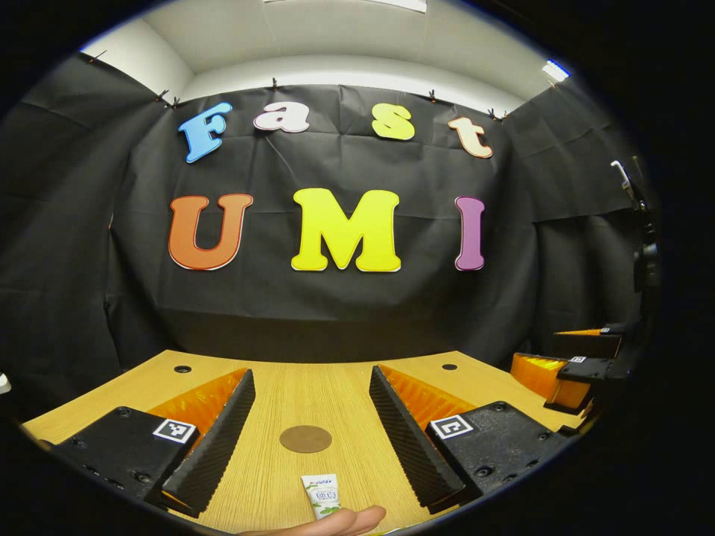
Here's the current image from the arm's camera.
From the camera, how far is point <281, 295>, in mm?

655

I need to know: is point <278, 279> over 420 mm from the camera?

Yes.

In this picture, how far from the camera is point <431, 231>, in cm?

77.0

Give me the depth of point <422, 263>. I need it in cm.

75.4

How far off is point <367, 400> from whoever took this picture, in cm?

46.6

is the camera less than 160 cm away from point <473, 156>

Yes.

